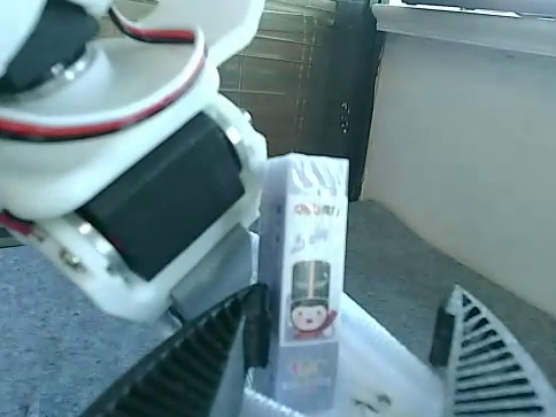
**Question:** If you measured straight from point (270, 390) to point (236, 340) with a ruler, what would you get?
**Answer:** 3.0cm

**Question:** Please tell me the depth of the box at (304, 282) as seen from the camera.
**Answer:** 13.0cm

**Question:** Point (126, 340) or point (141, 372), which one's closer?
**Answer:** Point (141, 372)

